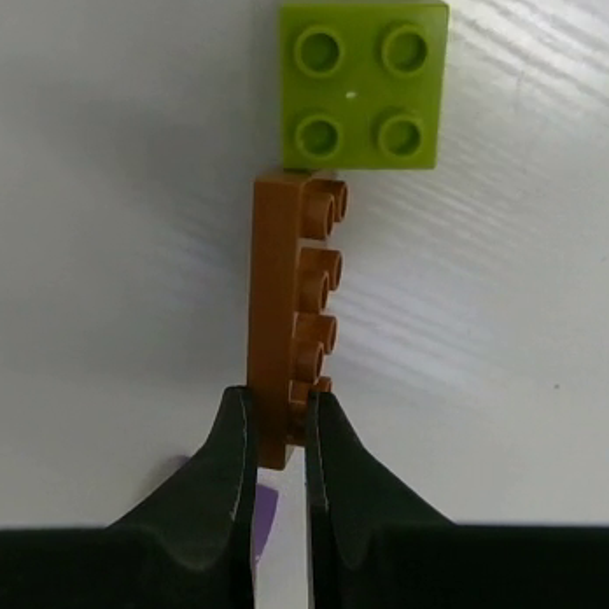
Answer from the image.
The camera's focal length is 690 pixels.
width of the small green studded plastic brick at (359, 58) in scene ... 30 mm.
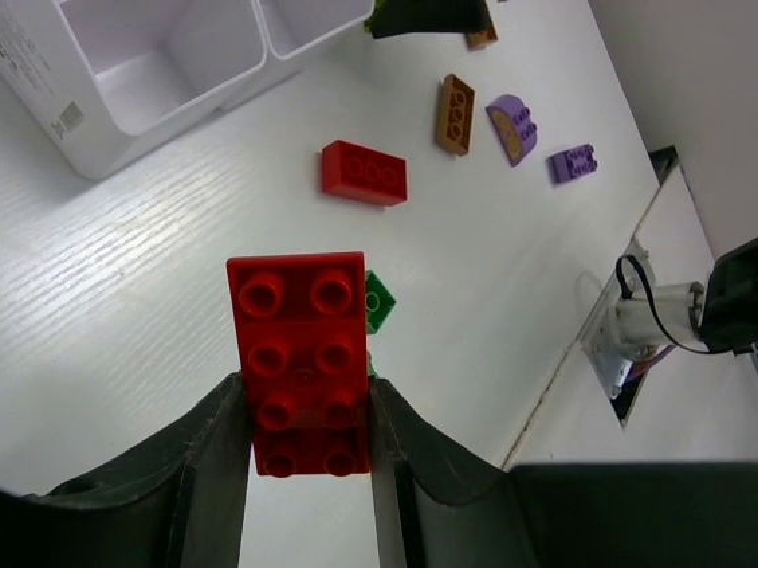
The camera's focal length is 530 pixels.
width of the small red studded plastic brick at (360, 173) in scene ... 36 mm.
